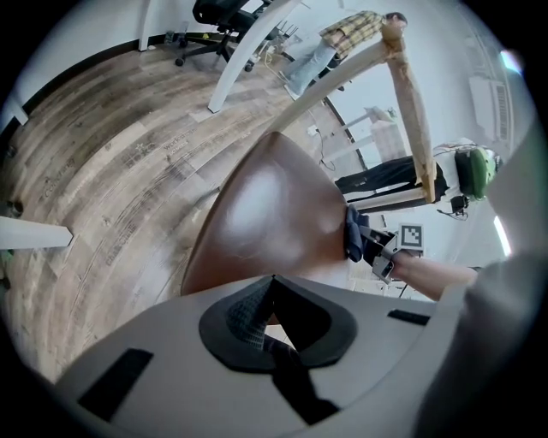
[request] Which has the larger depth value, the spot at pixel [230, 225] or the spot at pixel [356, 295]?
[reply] spot at pixel [230, 225]
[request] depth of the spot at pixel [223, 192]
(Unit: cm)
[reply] 16.2
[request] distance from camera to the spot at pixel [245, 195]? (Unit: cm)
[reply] 17.0
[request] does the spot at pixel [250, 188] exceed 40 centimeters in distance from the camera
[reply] no
